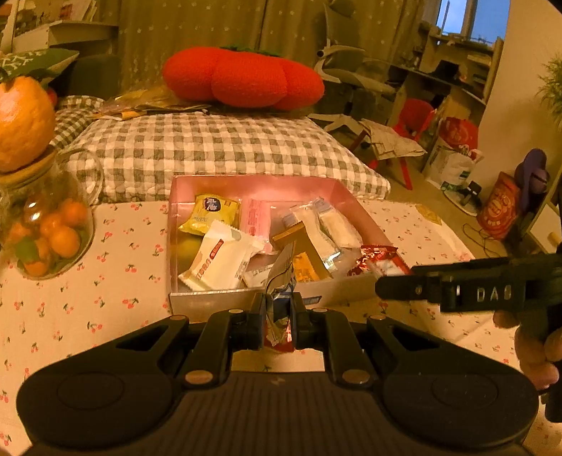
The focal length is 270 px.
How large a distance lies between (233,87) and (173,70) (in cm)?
14.1

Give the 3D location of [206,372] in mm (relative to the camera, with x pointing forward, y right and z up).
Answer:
(59, -19, -37)

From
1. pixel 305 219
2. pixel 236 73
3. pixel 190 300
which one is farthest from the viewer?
pixel 236 73

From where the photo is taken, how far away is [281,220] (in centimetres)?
37.0

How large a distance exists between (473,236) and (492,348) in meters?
1.184

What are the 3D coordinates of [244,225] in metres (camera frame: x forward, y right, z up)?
(0.305, -0.042, 0.003)

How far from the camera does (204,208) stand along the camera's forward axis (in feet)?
1.054

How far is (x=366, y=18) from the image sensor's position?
1.539 metres

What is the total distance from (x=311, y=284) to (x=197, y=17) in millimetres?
1974

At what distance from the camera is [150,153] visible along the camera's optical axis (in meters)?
0.344

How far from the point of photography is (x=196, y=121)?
0.437 metres

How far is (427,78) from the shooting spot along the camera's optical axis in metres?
1.700

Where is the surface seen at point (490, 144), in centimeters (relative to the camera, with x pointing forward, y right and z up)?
(131.8, 141.4, 58.0)

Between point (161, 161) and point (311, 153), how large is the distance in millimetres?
243

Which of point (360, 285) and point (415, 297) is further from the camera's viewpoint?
point (360, 285)

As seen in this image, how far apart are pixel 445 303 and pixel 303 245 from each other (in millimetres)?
202

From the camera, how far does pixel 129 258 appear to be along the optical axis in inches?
10.65

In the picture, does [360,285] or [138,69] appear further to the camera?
[138,69]

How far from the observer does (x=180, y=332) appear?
81 millimetres

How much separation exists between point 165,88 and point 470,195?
1.735m

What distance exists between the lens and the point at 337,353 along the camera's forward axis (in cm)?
7.0

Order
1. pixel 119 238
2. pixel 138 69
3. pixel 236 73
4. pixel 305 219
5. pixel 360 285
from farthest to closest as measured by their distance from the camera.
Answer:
pixel 138 69
pixel 236 73
pixel 305 219
pixel 119 238
pixel 360 285

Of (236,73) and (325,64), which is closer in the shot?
(236,73)
